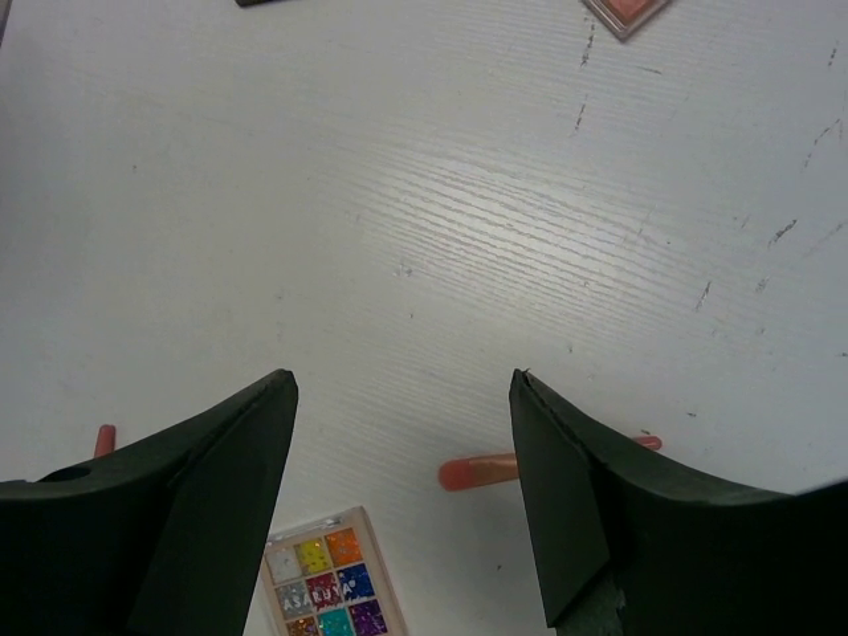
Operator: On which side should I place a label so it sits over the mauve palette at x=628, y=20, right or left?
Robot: right
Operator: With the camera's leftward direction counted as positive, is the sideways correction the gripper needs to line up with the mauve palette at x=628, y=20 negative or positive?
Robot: negative
